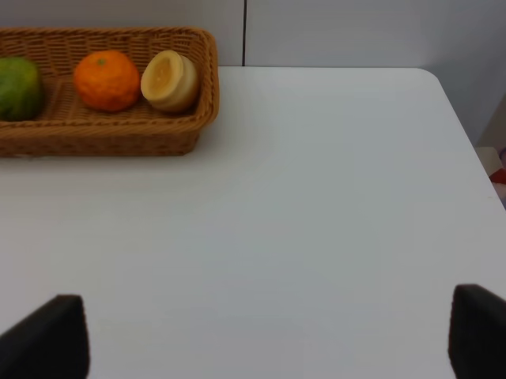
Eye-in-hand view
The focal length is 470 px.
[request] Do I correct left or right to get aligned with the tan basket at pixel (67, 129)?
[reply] left
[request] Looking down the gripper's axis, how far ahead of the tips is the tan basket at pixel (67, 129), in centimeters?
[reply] 36.8
